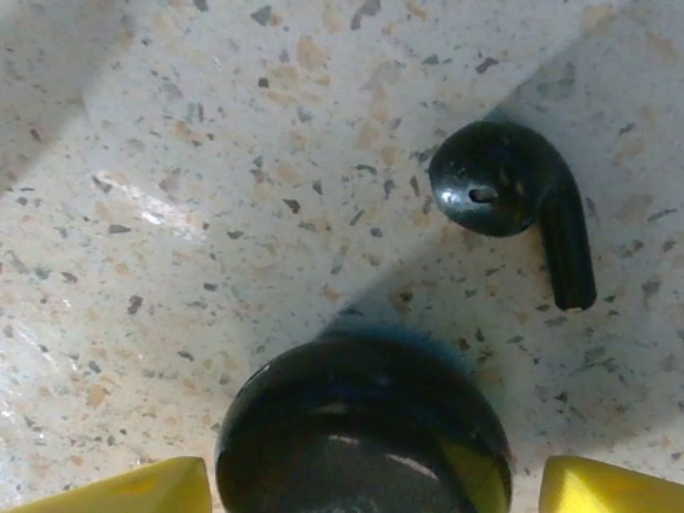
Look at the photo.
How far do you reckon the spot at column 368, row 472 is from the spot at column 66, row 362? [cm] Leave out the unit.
6.4
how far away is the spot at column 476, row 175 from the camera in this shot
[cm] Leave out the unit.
7.1
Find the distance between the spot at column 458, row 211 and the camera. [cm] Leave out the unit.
7.5
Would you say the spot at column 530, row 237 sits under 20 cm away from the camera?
yes
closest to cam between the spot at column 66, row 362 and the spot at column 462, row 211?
spot at column 462, row 211
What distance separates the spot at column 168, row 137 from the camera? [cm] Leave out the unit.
8.6
